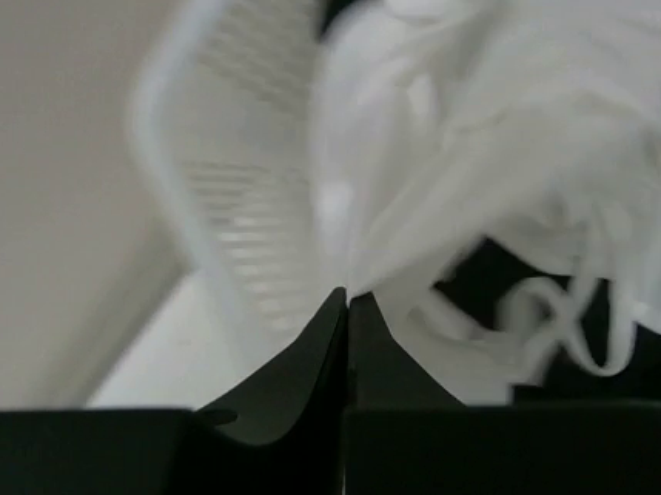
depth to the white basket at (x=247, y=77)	31.5 centimeters
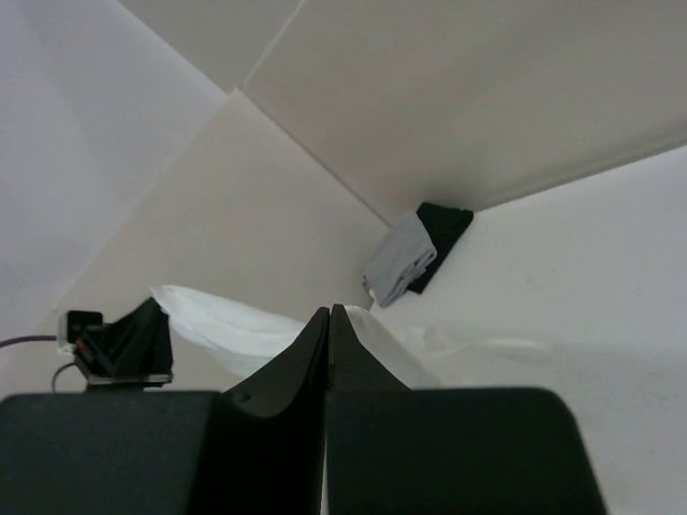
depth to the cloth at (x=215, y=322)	25.2 centimeters
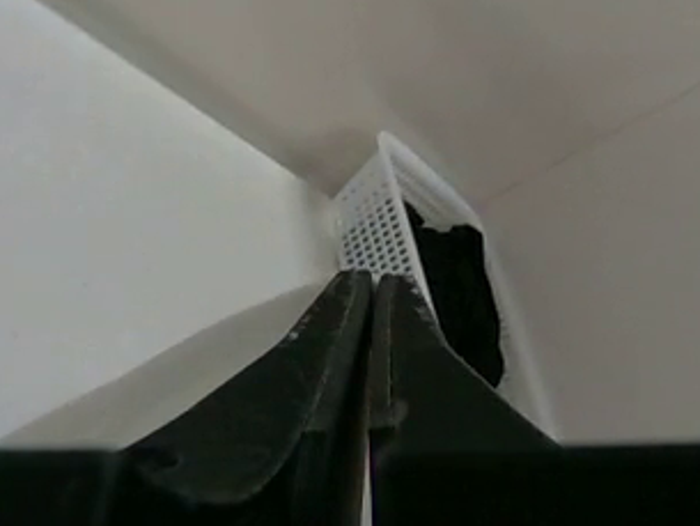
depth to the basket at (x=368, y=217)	93.8 centimeters
